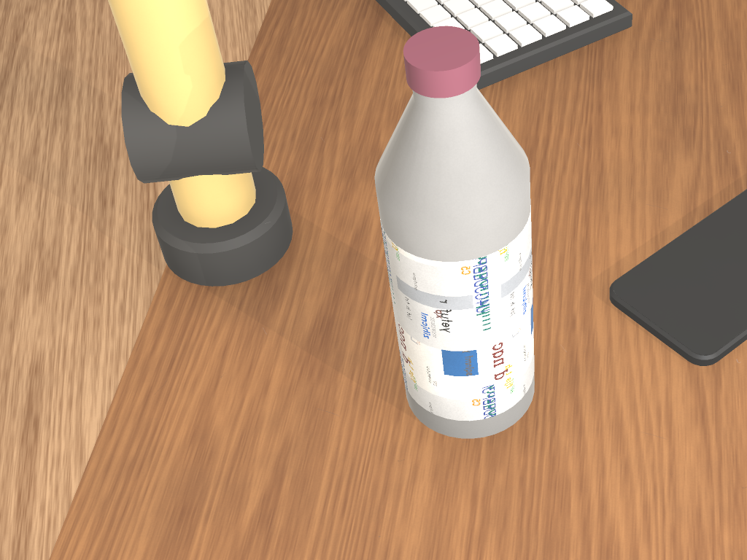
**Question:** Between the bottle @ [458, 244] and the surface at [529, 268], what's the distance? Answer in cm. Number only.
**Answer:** 5.7

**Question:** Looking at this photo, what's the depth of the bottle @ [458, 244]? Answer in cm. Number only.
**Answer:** 50.0

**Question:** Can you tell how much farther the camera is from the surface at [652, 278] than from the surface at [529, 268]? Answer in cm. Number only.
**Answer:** 10.5

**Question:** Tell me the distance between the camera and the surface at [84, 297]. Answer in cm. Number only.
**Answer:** 70.0

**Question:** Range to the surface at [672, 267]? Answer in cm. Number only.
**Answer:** 65.2

